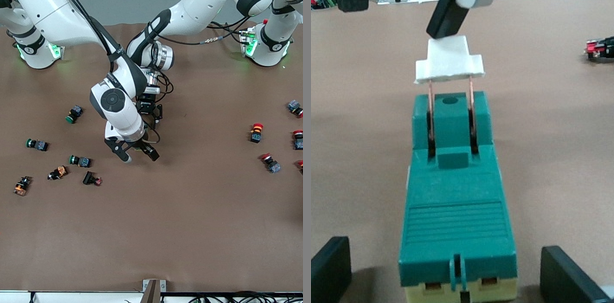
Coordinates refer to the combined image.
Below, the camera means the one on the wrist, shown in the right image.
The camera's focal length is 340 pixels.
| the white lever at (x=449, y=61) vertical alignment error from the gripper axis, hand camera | up 100 mm |
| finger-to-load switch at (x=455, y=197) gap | 40 mm |
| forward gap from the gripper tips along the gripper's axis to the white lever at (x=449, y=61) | 44 mm |
